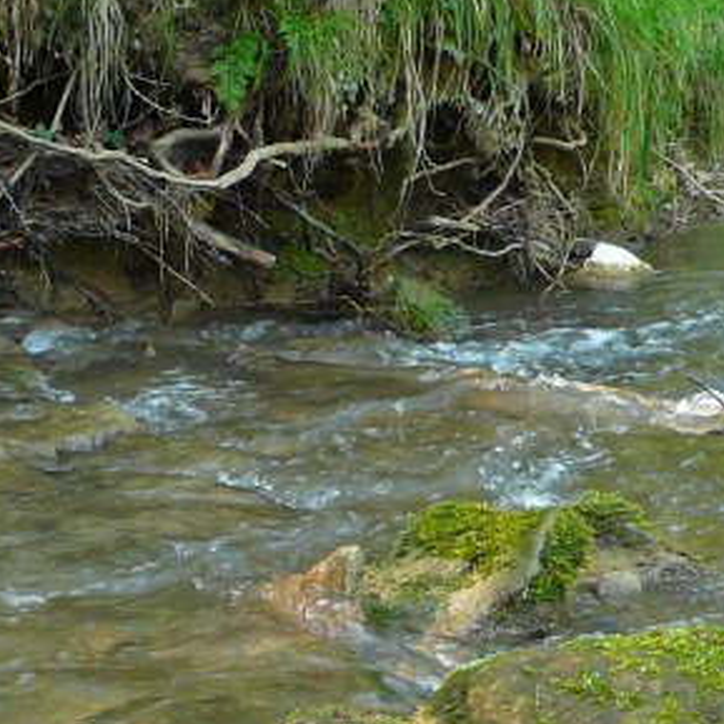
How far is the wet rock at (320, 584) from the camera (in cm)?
371.9
